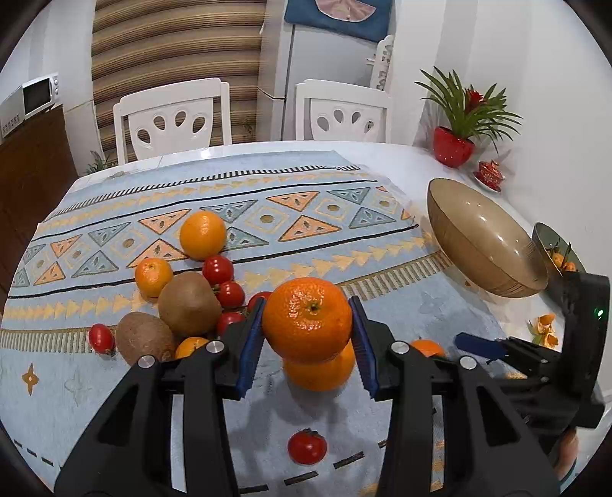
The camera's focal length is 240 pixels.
Operator: Quick check: width of the large orange near (306,321)?
Robot: To grasp the large orange near (306,321), the gripper must open about 4.0cm.
Operator: For this image, determine the depth of the brown kiwi near (187,304).
Robot: The distance from the camera to the brown kiwi near (187,304) is 17.0cm.
